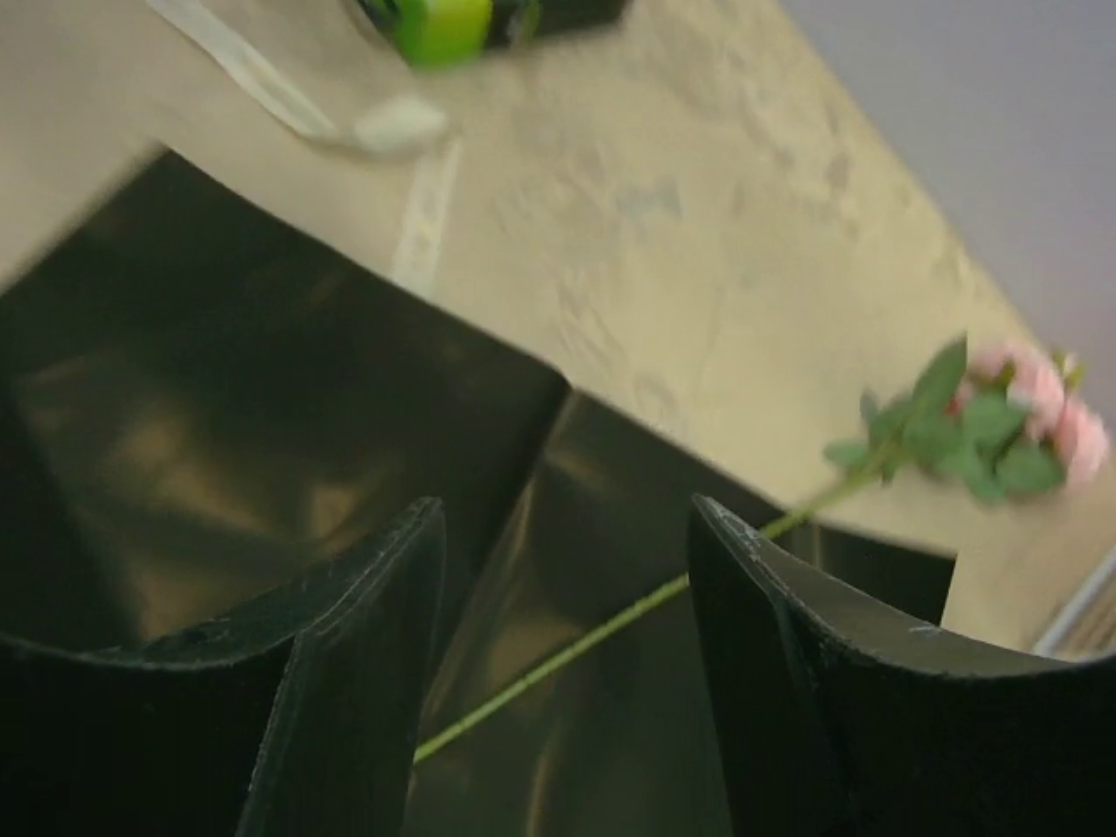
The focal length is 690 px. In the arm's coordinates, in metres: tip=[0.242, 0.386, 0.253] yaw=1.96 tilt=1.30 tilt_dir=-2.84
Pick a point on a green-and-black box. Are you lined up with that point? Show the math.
Green-and-black box: at (436, 34)
Going straight down, the gripper lands at: (424, 632)
Error right in the picture ~ -0.032 m
Error up in the picture ~ 0.356 m
Picture right, in the arm's axes = (cos(yaw), sin(yaw)) = (cos(1.96), sin(1.96)) = (-0.379, 0.925)
Picture up, in the arm's axes = (-sin(yaw), cos(yaw)) = (-0.925, -0.379)
Move = error right * picture right + error up * picture up = -0.032 * (-0.379, 0.925) + 0.356 * (-0.925, -0.379) = (-0.317, -0.165) m
Target = tip + move = (0.242, 0.386) + (-0.317, -0.165) = (-0.075, 0.221) m
Length of the move = sqrt((-0.317)**2 + (-0.165)**2) = 0.357 m
Lined up (within 0.02 m)? 0.357 >= 0.02, so no
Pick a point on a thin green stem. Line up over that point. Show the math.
Thin green stem: at (869, 471)
Going straight down, the gripper lands at: (424, 632)
Error right in the picture ~ 0.292 m
Error up in the picture ~ 0.119 m
Picture right, in the arm's axes = (cos(yaw), sin(yaw)) = (cos(1.96), sin(1.96)) = (-0.379, 0.925)
Picture up, in the arm's axes = (-sin(yaw), cos(yaw)) = (-0.925, -0.379)
Move = error right * picture right + error up * picture up = 0.292 * (-0.379, 0.925) + 0.119 * (-0.925, -0.379) = (-0.221, 0.225) m
Target = tip + move = (0.242, 0.386) + (-0.221, 0.225) = (0.021, 0.611) m
Length of the move = sqrt((-0.221)**2 + 0.225**2) = 0.315 m
Lined up already (within 0.02 m)? 0.315 >= 0.02, so no
